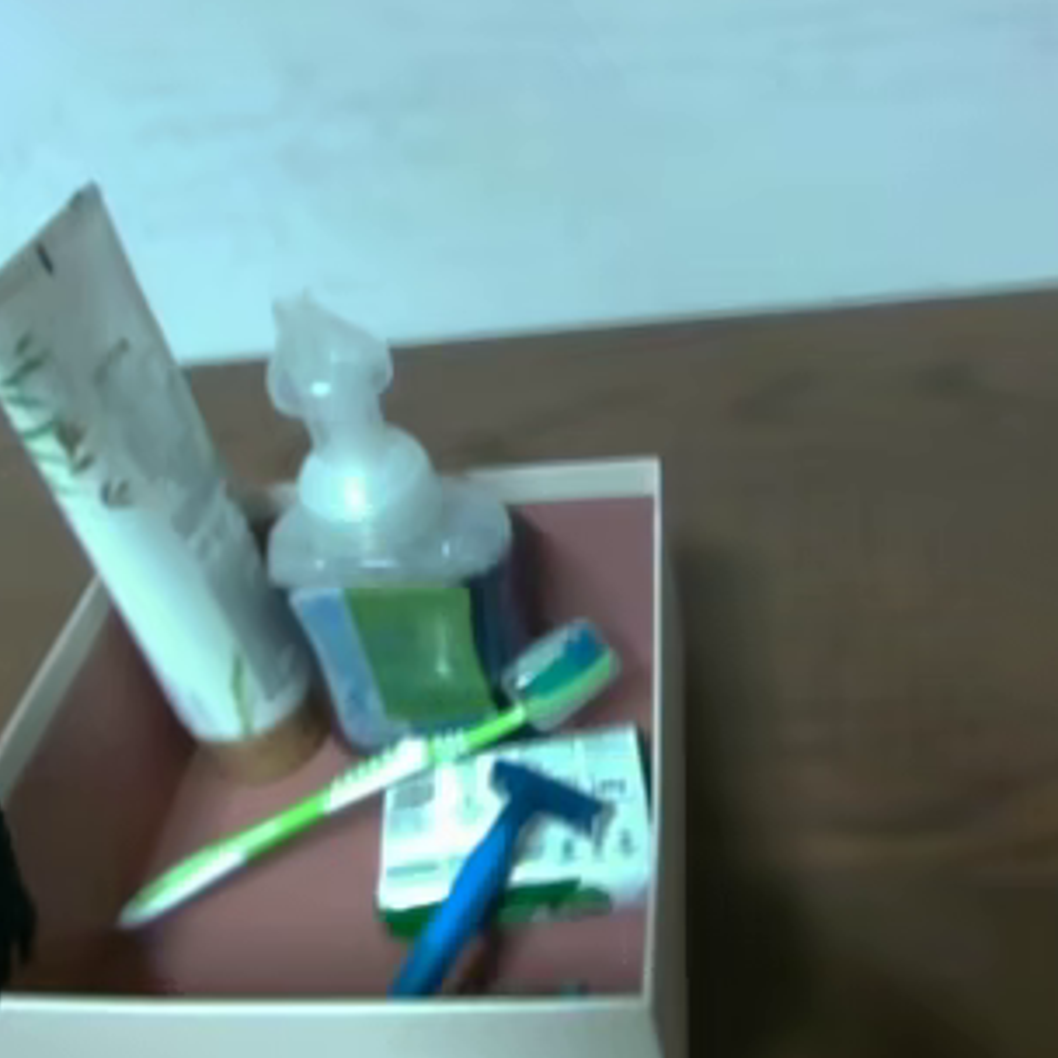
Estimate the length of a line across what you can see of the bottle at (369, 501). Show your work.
Actual size ~ 14.8 cm
Edge pixels: (279, 302), (469, 721)
Size in the image = sqrt((469 - 279)**2 + (721 - 302)**2) = 460 px
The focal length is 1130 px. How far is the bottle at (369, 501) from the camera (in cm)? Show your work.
Depth = focal length * actual size / size in the image = 1130 * 14.8 / 460 = 36.4 cm
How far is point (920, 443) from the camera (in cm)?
50.4
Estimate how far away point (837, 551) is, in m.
0.458
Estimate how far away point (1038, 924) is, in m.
0.324
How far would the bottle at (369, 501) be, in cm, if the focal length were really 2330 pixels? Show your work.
Depth = focal length * actual size / size in the image = 2330 * 14.8 / 460 = 75.0 cm
